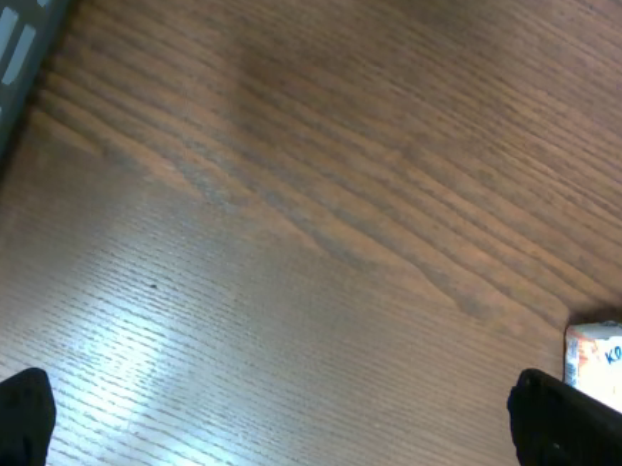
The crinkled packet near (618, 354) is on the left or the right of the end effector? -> Right.
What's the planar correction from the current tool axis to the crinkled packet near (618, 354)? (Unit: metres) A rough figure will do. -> Right: 0.20 metres and down: 0.11 metres.
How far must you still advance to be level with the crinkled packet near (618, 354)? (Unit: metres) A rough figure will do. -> 0.14 metres.
